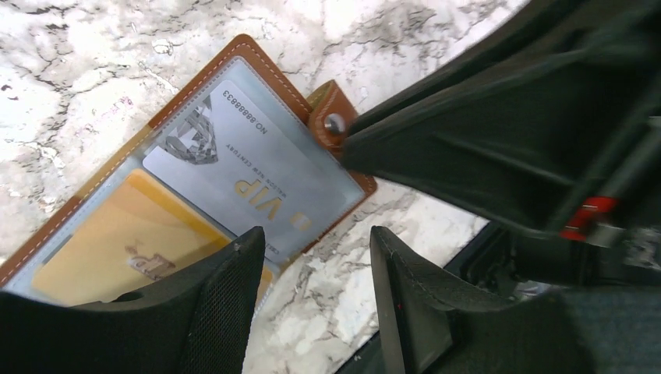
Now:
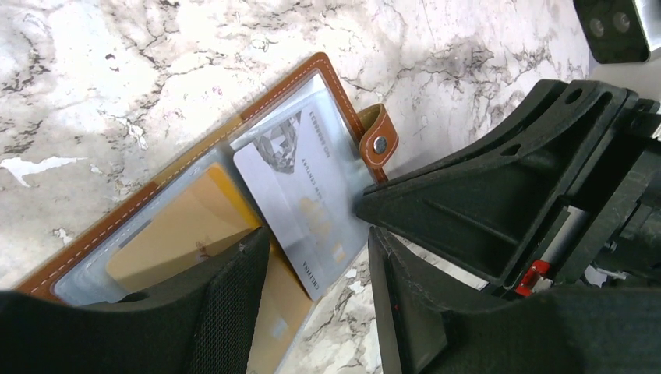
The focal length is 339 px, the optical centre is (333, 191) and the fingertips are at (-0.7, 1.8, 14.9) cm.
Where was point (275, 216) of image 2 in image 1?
[209, 205]
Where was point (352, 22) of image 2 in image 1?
[262, 9]
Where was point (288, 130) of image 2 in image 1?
[198, 121]
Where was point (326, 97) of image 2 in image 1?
[252, 80]
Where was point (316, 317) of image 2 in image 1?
[277, 297]
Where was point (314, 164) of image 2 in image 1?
[245, 146]
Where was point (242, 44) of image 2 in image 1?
[143, 52]
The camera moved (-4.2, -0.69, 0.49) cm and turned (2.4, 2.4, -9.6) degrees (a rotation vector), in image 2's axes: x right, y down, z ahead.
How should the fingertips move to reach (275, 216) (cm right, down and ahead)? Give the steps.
In image 1: (209, 205)
Lens distortion: small
With the camera's turn undone = (209, 205) rotated by (-2.4, -2.4, 9.6) degrees = (191, 197)
Shift in x = 191 - 275 = -84 px
Pixels from centre = 191 - 333 = -142 px
Depth = (focal length × move right - pixels from centre × move ahead) / shift = (339 × (-4.2) - (-142) × 0.49) / (-84) = (-1423.8 - (-69.58)) / (-84) = -1354.22 / (-84) = 16.1 cm
Right of the camera = (x - centre x) × depth / focal length = (275 - 333) × 16.1 / 339 = -2.8 cm
Down from the camera = (y - centre y) × depth / focal length = (216 - 191) × 16.1 / 339 = 1.2 cm
Offset = (right, down, depth) - fingertips = (-2.8, 1.2, 16.1) - (-0.7, 1.8, 14.9) = (-2.1, -0.6, 1.2) cm
Would closing now pinch that exact spot? maybe
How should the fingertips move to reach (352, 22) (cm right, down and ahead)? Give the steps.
In image 1: (262, 9)
Lens distortion: small
With the camera's turn undone = (262, 9) rotated by (-2.4, -2.4, 9.6) degrees = (279, 15)
Shift in x = 279 - 352 = -73 px
Pixels from centre = 279 - 333 = -54 px
Depth = (focal length × move right - pixels from centre × move ahead) / shift = (339 × (-4.2) - (-54) × 0.49) / (-73) = (-1423.8 - (-26.46)) / (-73) = -1397.34 / (-73) = 19.1 cm
Right of the camera = (x - centre x) × depth / focal length = (352 - 333) × 19.1 / 339 = 1.1 cm
Down from the camera = (y - centre y) × depth / focal length = (22 - 191) × 19.1 / 339 = -9.5 cm
Offset = (right, down, depth) - fingertips = (1.1, -9.5, 19.1) - (-0.7, 1.8, 14.9) = (1.8, -11.3, 4.2) cm
Would closing now pinch that exact spot? no
